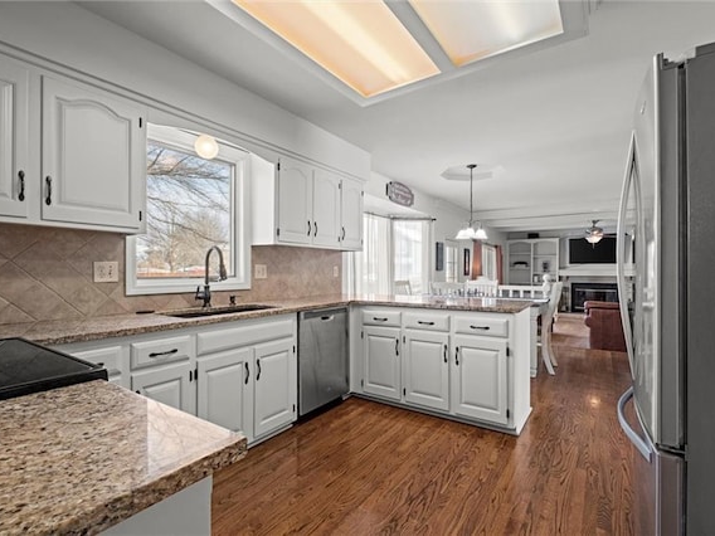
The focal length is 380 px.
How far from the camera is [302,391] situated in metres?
2.76

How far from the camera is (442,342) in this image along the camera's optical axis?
9.16 feet

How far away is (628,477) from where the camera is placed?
6.55 ft

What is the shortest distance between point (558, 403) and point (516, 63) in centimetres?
262

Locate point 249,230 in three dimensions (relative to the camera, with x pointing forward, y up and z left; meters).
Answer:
(3.14, 0.30, 0.88)

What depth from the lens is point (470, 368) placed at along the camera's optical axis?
2668mm

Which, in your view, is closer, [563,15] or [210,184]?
[563,15]

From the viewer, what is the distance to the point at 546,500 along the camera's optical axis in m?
1.83

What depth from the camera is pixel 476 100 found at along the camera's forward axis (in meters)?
2.81

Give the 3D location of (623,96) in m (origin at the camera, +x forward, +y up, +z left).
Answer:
(2.70, 1.25, -1.94)

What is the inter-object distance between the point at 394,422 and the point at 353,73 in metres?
2.42

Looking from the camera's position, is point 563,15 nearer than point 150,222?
Yes

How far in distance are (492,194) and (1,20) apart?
5.87 meters

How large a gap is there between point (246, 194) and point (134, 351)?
5.47ft

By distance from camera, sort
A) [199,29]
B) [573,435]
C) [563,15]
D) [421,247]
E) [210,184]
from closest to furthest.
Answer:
1. [563,15]
2. [199,29]
3. [573,435]
4. [210,184]
5. [421,247]

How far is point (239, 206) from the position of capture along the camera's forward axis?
3.13 meters

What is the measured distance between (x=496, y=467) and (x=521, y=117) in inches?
104

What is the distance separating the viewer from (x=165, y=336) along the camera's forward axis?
1951 millimetres

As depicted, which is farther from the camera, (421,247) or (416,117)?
(421,247)

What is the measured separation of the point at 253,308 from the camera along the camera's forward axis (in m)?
2.76

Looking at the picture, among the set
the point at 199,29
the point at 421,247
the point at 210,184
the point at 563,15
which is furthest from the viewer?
the point at 421,247

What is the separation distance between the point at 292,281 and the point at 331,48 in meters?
1.99

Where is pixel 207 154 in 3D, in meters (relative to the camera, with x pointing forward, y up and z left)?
(2.51, 0.74, 0.98)
